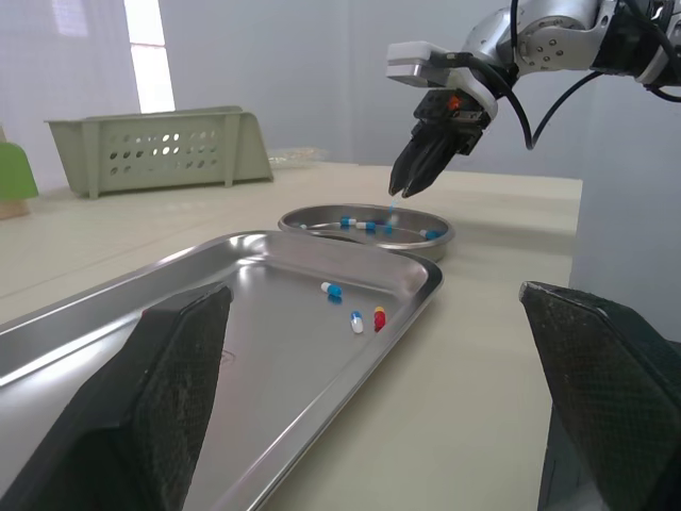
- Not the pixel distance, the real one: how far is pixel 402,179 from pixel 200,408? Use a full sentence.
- As the crow flies, pixel 402,179 to pixel 200,408 is 38.0 cm.
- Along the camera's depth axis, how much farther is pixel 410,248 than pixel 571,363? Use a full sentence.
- Pixel 410,248 is more remote from the camera than pixel 571,363 by 27.3 cm.
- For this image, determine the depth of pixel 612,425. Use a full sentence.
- Measured from the camera, pixel 612,425 is 6.9 cm away.
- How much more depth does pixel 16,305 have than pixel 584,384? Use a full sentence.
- Seen from the camera, pixel 16,305 lies further off than pixel 584,384 by about 25.2 cm.
